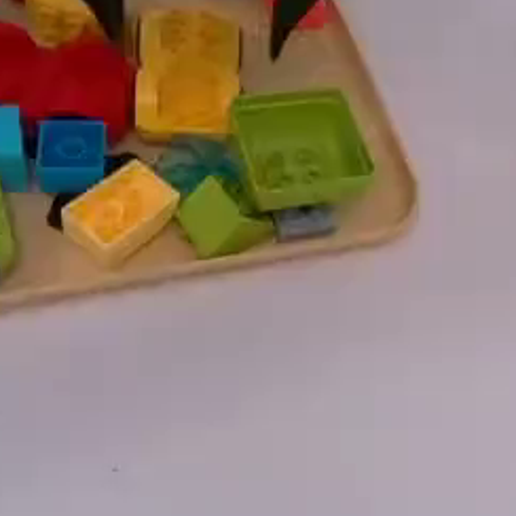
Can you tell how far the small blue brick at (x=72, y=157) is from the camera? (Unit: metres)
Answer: Its depth is about 0.417 metres.
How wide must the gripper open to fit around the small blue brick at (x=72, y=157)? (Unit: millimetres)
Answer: It's about 36 millimetres across.
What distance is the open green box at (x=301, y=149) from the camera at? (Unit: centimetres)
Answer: About 44.3 centimetres.
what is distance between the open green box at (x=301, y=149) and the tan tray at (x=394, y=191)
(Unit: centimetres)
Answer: roughly 6.3 centimetres
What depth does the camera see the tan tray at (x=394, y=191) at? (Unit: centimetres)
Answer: Close to 47.5 centimetres.
